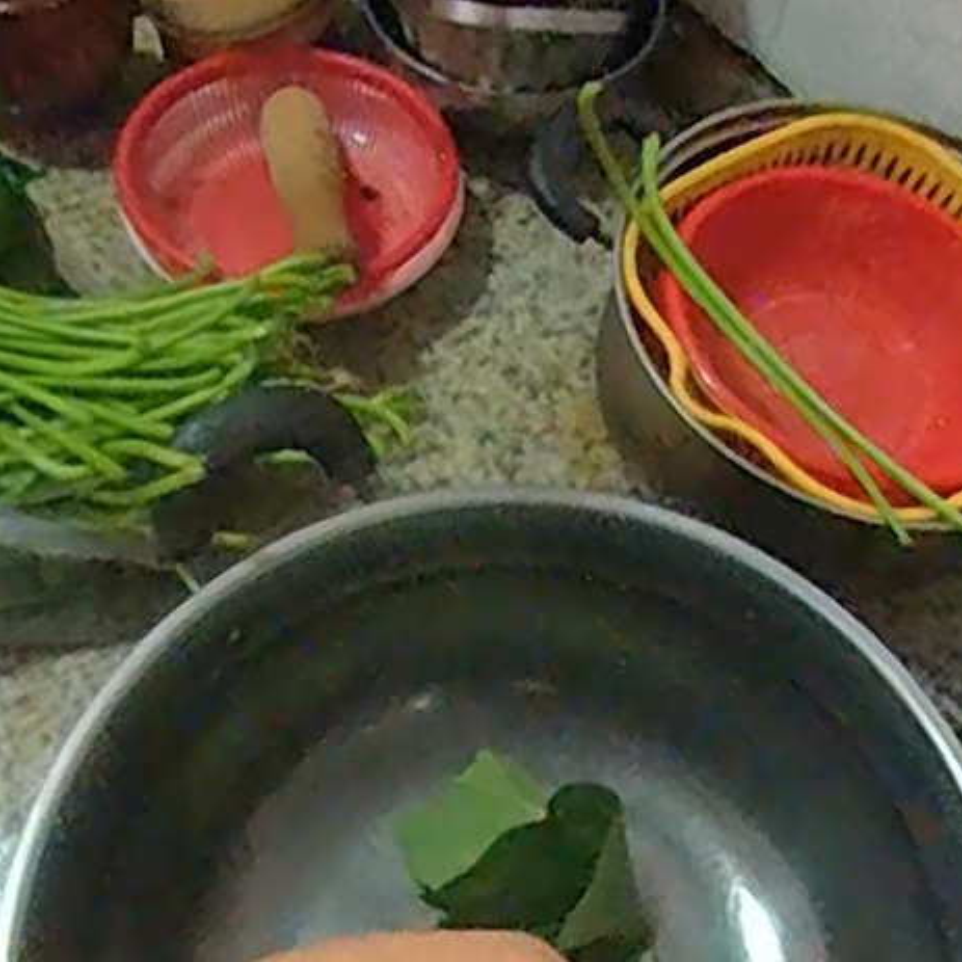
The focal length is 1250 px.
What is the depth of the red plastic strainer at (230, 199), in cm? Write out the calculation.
Endpoints: (113, 181), (465, 184)
Actual size ≈ 19.3 cm
Apparent size = √((465 - 113)² + (184 - 181)²) = 352 px
Distance from the camera = focal length × actual size / apparent size = 1250 × 19.3 / 352 = 68.5 cm
